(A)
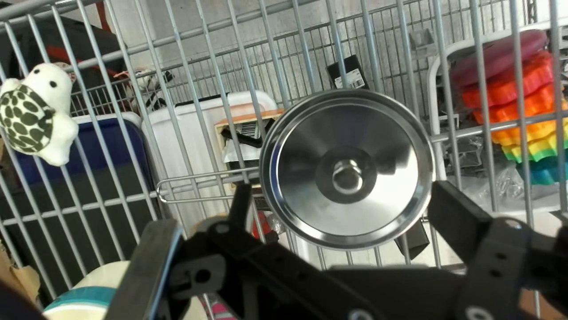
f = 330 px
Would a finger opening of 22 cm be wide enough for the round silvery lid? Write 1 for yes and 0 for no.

1

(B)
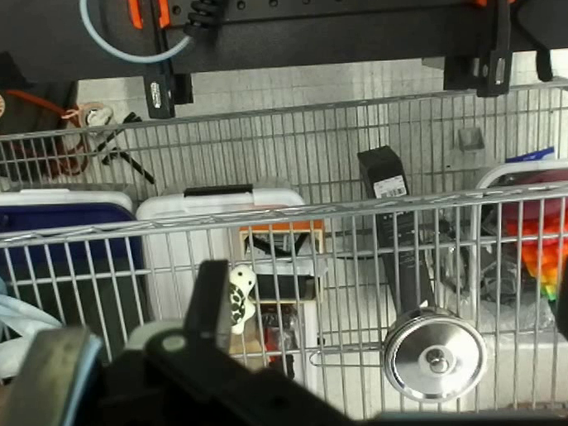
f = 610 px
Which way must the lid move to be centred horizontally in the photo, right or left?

Left.

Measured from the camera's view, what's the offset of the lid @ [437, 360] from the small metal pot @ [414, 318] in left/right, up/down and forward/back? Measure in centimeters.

2.4 cm right, 4.5 cm down, 0.8 cm forward.

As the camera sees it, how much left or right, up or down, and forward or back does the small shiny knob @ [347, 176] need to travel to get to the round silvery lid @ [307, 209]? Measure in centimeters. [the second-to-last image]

2.6 cm left, 2.2 cm down, 1.0 cm forward.

